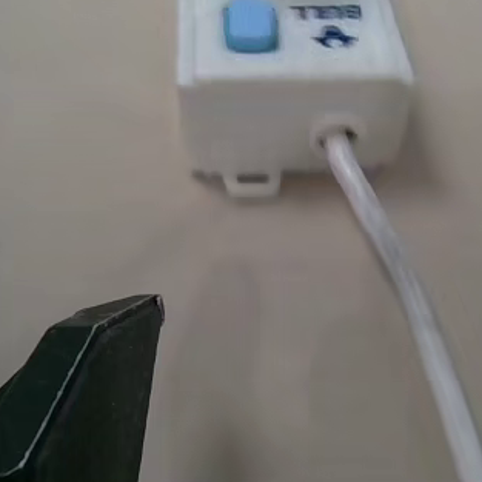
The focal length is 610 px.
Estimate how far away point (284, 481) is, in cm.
11.4
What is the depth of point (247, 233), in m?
0.152
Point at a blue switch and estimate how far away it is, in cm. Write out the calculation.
Location: (250, 14)
Edges: (224, 24), (277, 24)
Size in pixels = 277 - 224 = 53 px
Physical size ≈ 1.3 cm
Depth = focal length × physical size / size in pixels = 610 × 1.3 / 53 = 15.0 cm
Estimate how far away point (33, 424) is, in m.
0.061
